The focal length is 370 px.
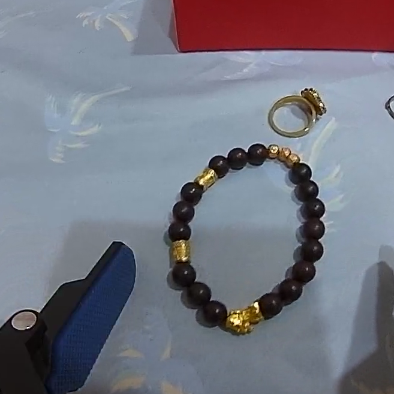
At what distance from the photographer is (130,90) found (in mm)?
171

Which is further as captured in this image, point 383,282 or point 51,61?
point 51,61

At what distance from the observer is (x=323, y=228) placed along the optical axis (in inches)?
4.83

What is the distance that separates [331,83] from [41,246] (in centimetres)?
14.9

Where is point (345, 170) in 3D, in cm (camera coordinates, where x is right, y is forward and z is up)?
(5.9, 13.9, 1.0)

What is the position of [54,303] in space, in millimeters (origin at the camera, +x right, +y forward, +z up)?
(-37, 87, -28)

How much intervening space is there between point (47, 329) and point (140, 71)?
13.7cm

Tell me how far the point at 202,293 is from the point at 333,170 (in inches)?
2.80

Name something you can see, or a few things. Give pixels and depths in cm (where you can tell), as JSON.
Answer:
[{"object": "dark bead bracelet", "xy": [247, 235]}, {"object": "gold ring", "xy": [294, 115]}, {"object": "red tray", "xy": [347, 23], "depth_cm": 15.9}]

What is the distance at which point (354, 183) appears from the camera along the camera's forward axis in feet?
0.45

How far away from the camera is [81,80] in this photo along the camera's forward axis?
177 mm

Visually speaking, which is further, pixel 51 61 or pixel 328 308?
pixel 51 61

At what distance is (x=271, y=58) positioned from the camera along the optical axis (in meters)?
0.18

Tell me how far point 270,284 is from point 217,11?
0.12m

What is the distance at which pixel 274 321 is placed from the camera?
0.371ft

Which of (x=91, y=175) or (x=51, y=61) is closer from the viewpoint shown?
(x=91, y=175)

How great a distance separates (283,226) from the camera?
129 millimetres

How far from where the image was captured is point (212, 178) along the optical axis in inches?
5.42
